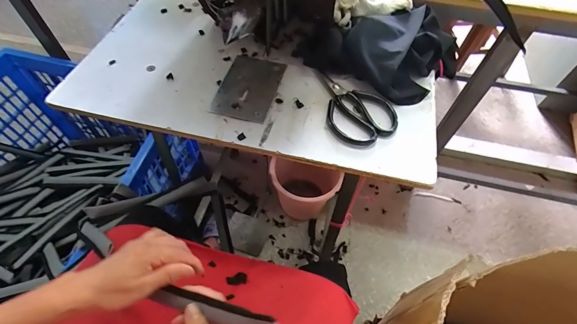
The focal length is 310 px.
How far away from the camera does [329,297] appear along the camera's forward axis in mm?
527

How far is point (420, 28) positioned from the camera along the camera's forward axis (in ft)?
1.740

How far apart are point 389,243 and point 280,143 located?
2.601ft

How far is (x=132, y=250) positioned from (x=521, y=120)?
161.6cm

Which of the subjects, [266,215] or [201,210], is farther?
[266,215]

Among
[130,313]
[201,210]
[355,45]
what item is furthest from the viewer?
[201,210]

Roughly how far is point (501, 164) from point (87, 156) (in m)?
1.550

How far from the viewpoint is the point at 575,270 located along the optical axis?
491mm

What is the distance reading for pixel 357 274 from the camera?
1.019 metres

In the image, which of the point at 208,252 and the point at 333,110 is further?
the point at 208,252

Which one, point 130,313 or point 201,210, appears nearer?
point 130,313

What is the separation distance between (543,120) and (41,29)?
2006 mm

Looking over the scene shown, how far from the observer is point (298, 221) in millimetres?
1108

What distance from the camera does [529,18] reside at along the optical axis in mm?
587

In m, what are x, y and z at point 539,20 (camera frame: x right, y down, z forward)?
(0.477, -0.269, 0.591)

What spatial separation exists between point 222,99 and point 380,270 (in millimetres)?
799

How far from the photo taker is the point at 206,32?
1.935 ft

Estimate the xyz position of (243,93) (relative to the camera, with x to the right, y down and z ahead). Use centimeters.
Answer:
(-7.3, -11.3, 50.9)

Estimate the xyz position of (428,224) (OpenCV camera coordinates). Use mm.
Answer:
(506, 227, 1120)

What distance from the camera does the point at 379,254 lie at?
106.0 cm

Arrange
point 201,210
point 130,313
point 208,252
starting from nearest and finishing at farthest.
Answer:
point 130,313
point 208,252
point 201,210

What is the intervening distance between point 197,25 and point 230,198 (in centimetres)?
68.0

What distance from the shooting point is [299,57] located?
55.3 centimetres
